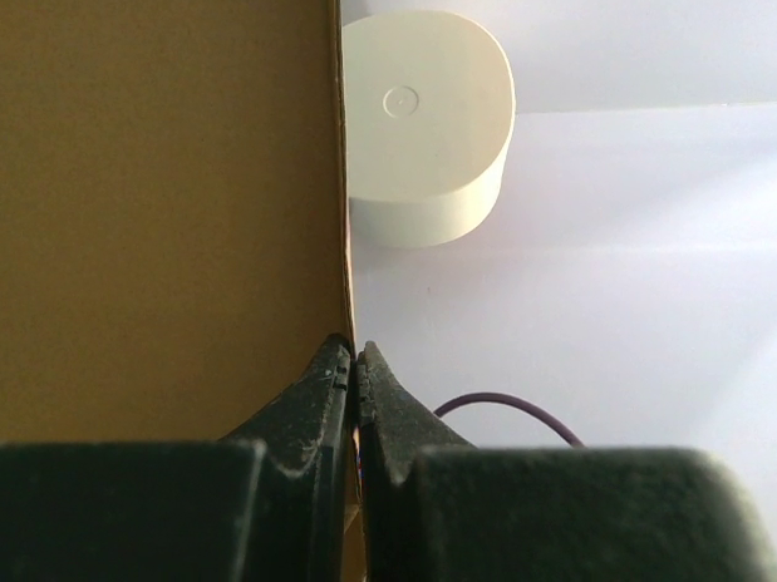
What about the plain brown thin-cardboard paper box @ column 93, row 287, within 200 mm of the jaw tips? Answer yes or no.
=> Yes.
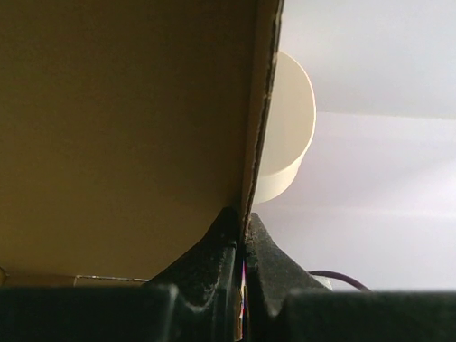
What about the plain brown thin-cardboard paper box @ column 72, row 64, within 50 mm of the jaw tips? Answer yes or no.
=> No.
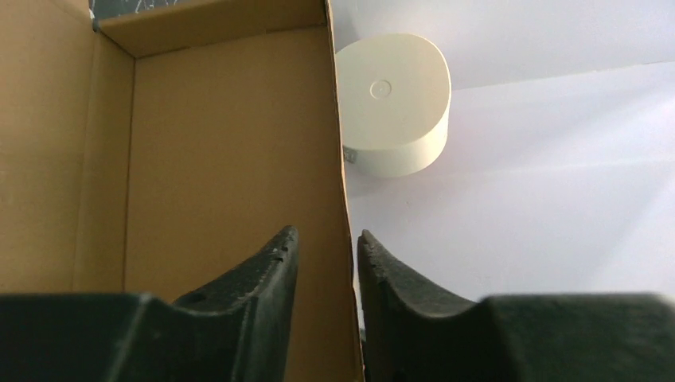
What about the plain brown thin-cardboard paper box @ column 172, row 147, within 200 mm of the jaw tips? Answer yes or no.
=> Yes.
